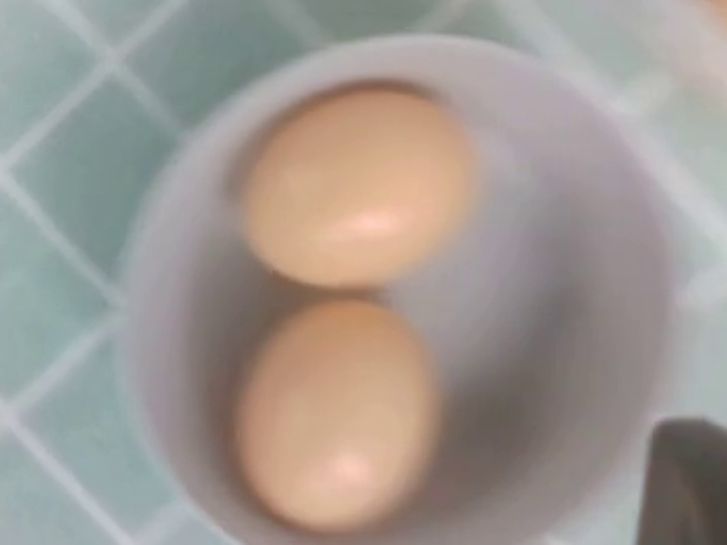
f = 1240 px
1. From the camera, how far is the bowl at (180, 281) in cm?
29.5
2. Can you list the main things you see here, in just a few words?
Two brown eggs, a bowl, green tiles, a dark gripper tip
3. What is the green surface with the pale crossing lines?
A tiled surface
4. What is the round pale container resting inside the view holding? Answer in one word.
Eggs
